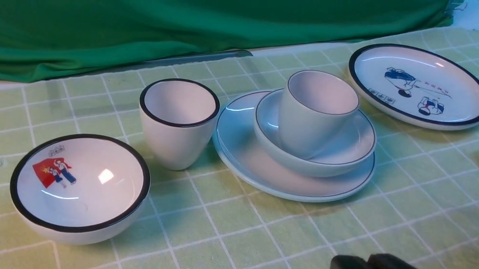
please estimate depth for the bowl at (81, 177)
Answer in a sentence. The bowl at (81, 177) is at a depth of 411 mm.
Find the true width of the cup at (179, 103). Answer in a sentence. The cup at (179, 103) has a width of 68 mm.
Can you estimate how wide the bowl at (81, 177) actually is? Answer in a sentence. To fit around the bowl at (81, 177), the fingers should spread 110 mm.
